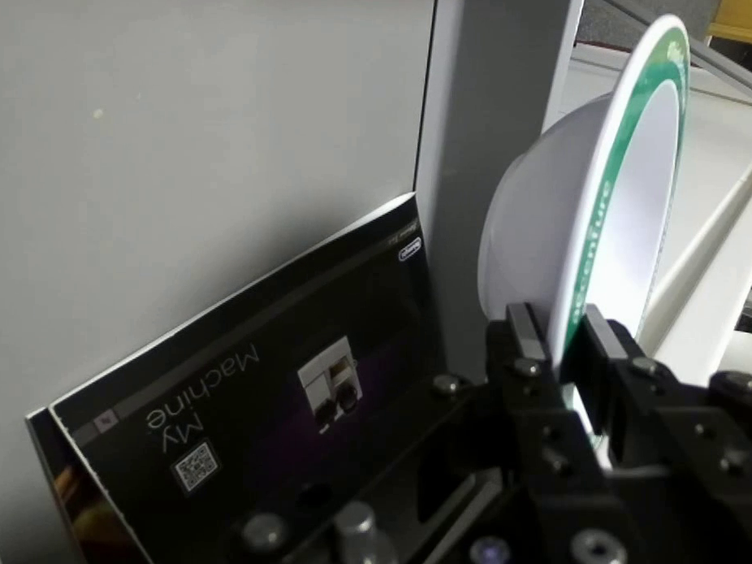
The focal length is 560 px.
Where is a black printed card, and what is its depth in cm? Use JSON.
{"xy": [225, 420], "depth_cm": 25.6}
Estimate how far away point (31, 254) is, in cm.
17.6
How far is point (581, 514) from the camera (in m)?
0.076
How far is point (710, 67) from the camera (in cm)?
129.0
